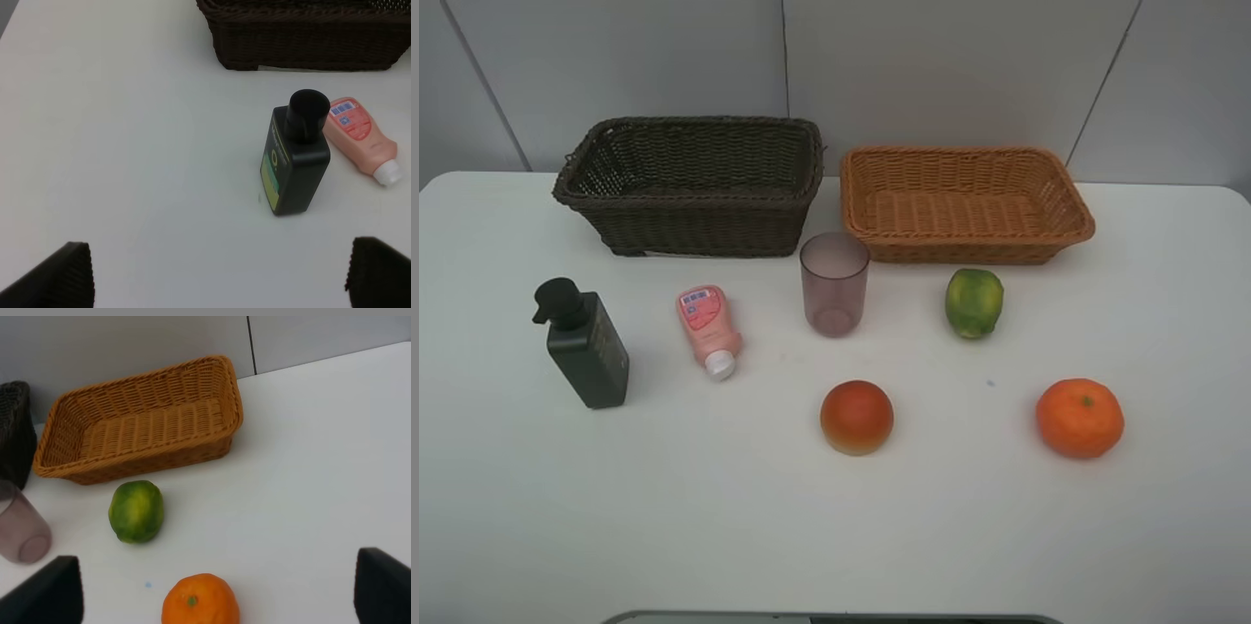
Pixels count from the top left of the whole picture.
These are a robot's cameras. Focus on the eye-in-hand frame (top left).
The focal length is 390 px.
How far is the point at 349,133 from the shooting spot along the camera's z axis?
43.4cm

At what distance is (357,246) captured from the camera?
0.114 m

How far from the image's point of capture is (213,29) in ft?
1.606

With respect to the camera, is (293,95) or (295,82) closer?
(293,95)

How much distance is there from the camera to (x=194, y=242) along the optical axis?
0.385 meters

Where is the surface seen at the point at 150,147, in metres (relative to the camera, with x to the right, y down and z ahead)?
(-0.063, -0.007, 0.453)

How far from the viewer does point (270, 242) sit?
0.388m

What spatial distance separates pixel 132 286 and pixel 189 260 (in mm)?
56

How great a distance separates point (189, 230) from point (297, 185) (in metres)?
0.117

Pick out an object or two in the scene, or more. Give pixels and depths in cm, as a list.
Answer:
- bottle (296, 160): 32.8 cm

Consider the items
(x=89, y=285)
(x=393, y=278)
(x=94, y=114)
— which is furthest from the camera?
(x=94, y=114)

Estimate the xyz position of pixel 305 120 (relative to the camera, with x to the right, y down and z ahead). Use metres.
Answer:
(0.079, -0.026, 0.312)

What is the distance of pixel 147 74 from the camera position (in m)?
0.526

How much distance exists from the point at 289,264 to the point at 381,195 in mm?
134

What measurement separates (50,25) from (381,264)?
591 mm

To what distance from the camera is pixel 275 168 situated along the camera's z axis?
370 millimetres

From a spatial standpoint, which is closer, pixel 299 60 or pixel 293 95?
pixel 293 95

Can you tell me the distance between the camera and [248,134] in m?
0.469
